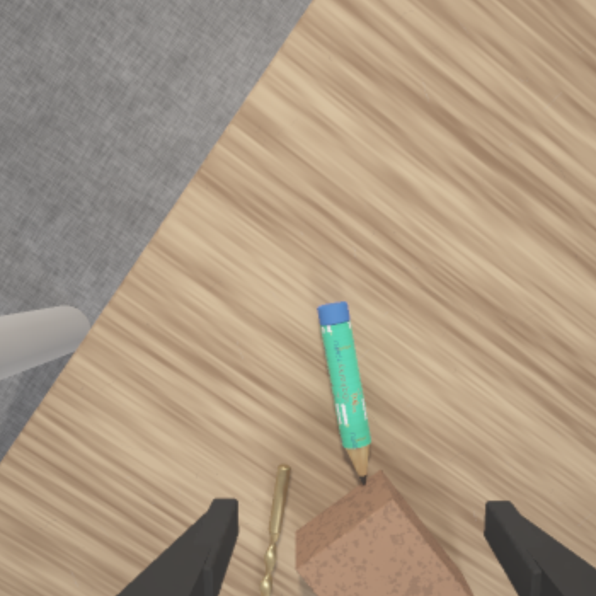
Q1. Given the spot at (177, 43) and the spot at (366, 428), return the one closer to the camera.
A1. spot at (366, 428)

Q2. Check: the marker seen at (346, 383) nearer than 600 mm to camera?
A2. yes

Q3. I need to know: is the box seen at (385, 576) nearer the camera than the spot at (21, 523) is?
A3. yes

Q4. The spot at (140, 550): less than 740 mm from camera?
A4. yes

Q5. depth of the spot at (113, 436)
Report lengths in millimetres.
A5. 327

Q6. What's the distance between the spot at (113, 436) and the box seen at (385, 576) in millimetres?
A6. 185

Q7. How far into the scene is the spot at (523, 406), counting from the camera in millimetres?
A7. 325

